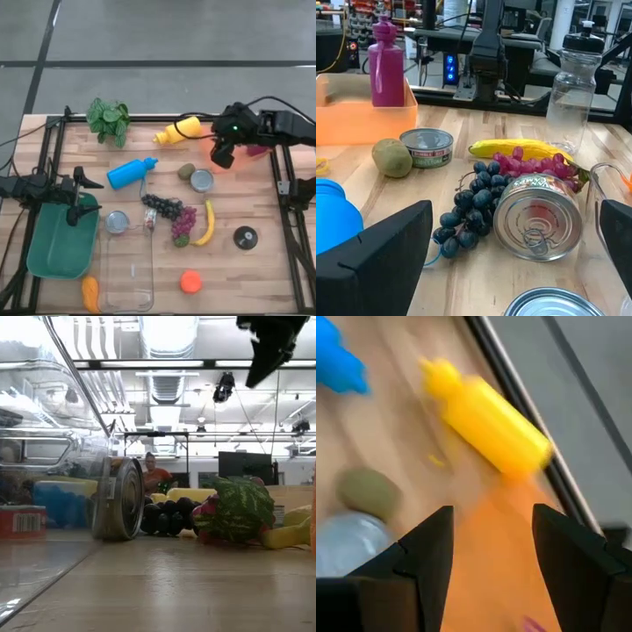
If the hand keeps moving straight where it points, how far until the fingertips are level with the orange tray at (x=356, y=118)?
about 36.4 cm

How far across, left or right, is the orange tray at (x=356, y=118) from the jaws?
left: 23.4 cm

